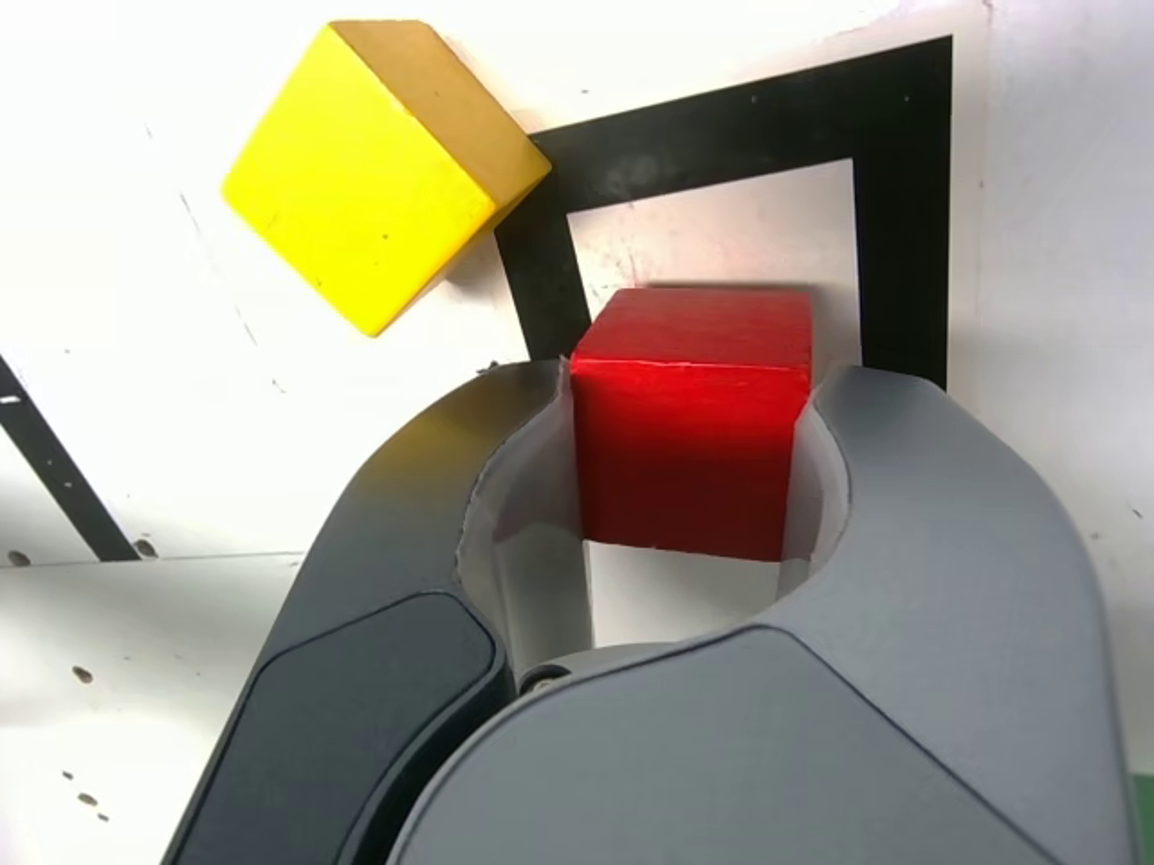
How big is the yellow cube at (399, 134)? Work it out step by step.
Real span ~ 5.3 cm
Edges: (278, 249), (467, 71)
Apparent span = sqrt((467 - 278)**2 + (249 - 71)**2) = 260 px
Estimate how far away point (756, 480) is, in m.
0.116
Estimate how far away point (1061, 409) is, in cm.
16.0
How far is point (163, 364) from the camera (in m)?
0.207
